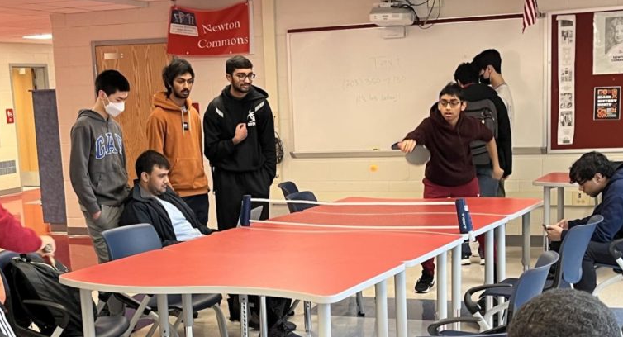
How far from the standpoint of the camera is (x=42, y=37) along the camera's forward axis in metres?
12.0

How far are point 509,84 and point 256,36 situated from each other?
245cm

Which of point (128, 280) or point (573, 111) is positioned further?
point (573, 111)

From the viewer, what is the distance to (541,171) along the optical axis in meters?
6.87

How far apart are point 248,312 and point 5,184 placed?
9633 millimetres

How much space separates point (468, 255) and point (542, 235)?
0.83 meters

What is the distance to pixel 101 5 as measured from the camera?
25.2ft

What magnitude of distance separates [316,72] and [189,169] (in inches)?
108

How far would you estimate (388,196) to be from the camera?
7.30 meters

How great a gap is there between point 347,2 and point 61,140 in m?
3.65

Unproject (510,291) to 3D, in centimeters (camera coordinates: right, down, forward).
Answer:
(95, 59, 373)

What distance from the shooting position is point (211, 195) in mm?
7938

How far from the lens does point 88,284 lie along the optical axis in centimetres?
299

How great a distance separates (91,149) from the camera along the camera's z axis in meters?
4.38

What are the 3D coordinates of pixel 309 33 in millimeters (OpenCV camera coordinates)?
(-20, -1280, 7345)

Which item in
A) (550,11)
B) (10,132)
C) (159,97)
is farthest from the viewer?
(10,132)

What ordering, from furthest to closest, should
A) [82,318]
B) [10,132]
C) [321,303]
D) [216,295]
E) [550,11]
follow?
[10,132]
[550,11]
[216,295]
[82,318]
[321,303]

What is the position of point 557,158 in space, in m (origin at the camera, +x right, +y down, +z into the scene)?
(2.14, -0.09, 6.80)

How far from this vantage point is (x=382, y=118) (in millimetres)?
7247

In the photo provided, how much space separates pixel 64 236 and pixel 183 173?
4294mm

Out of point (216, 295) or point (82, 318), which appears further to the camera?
point (216, 295)

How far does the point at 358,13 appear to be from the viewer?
7209 millimetres

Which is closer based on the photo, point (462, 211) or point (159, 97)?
point (462, 211)
